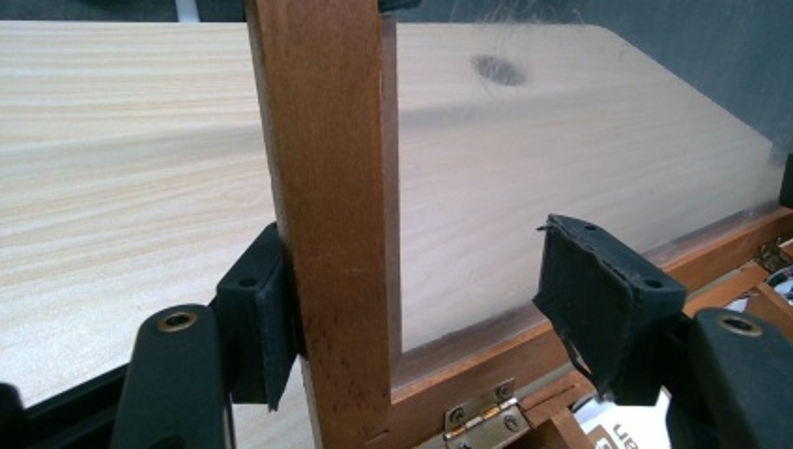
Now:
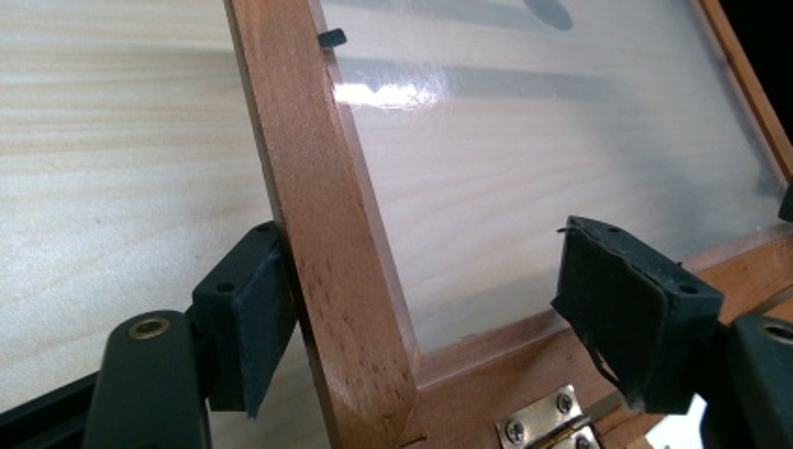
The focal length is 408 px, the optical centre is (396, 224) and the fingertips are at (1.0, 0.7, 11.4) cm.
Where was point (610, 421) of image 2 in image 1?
[535, 398]
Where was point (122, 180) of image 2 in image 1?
[154, 275]
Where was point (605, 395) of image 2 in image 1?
[538, 380]
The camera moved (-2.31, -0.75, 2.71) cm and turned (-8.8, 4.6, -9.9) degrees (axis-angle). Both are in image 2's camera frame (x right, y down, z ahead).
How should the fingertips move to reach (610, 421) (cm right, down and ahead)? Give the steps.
In image 1: (535, 398)
Lens distortion: small
Without the rotation = (535, 398) rotated by (8.8, -4.6, 9.9) degrees = (469, 342)
Parallax in x = 469 - 610 = -141 px
Pixels from centre = 469 - 396 = 73 px
Depth = (focal length * move right - pixels from centre * move ahead) / parallax = (408 * (-2.31) - 73 * 2.71) / (-141) = (-942.48 - 197.83) / (-141) = -1140.31 / (-141) = 8.1 cm
Right of the camera = (x - centre x) * depth / focal length = (610 - 396) * 8.1 / 408 = 4.2 cm
Down from the camera = (y - centre y) * depth / focal length = (421 - 224) * 8.1 / 408 = 3.9 cm
From the fingertips = (right, down, depth) - fingertips = (4.2, 3.9, 8.1) - (1.0, 0.7, 11.4) = (3.2, 3.2, -3.3) cm
Would closing now pinch that exact spot? no
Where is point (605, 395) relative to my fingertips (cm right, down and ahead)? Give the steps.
In image 1: (538, 380)
Lens distortion: small
Without the rotation = (538, 380) rotated by (8.8, -4.6, 9.9) degrees = (475, 327)
Parallax in x = 475 - 605 = -130 px
Pixels from centre = 475 - 396 = 79 px
Depth = (focal length * move right - pixels from centre * move ahead) / parallax = (408 * (-2.31) - 79 * 2.71) / (-130) = (-942.48 - 214.09) / (-130) = -1156.57 / (-130) = 8.9 cm
Right of the camera = (x - centre x) * depth / focal length = (605 - 396) * 8.9 / 408 = 4.6 cm
Down from the camera = (y - centre y) * depth / focal length = (395 - 224) * 8.9 / 408 = 3.7 cm
From the fingertips = (right, down, depth) - fingertips = (4.6, 3.7, 8.9) - (1.0, 0.7, 11.4) = (3.6, 3.0, -2.5) cm
Would closing now pinch that exact spot? no
